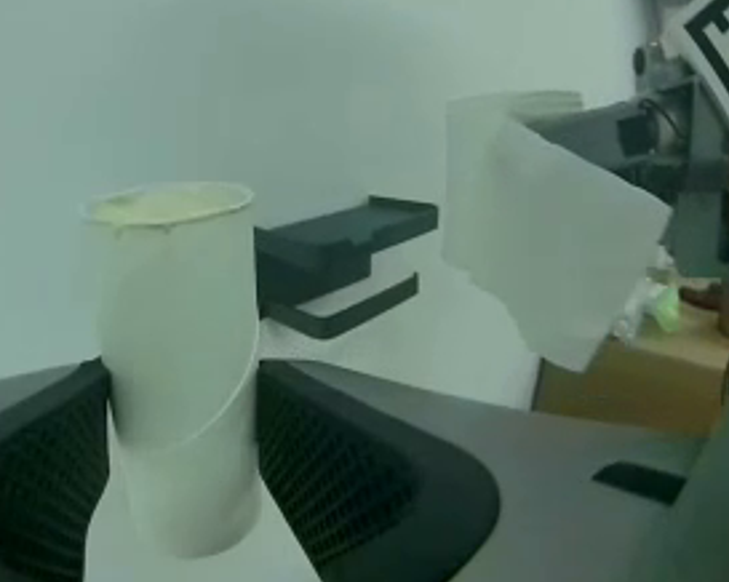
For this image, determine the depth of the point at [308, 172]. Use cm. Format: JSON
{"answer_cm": 40.7}

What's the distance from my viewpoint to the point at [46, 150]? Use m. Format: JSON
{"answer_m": 0.212}

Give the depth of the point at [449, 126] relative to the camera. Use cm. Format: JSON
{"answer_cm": 59.3}

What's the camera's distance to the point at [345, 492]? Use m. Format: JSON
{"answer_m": 0.081}

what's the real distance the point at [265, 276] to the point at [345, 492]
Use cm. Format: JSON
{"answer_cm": 32.1}

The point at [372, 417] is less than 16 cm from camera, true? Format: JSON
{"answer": true}

